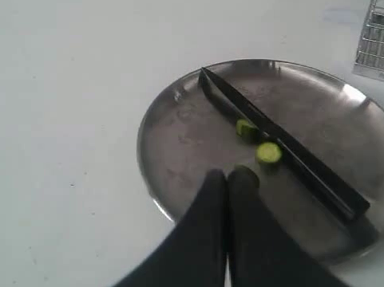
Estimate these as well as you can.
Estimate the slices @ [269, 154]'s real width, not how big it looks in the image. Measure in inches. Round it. 1 inch
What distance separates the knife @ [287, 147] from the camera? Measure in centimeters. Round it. 37 centimeters
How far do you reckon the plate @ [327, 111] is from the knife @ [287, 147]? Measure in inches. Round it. 3 inches
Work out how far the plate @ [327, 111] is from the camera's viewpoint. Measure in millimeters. 429 millimeters
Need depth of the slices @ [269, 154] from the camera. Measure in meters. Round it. 0.37 meters
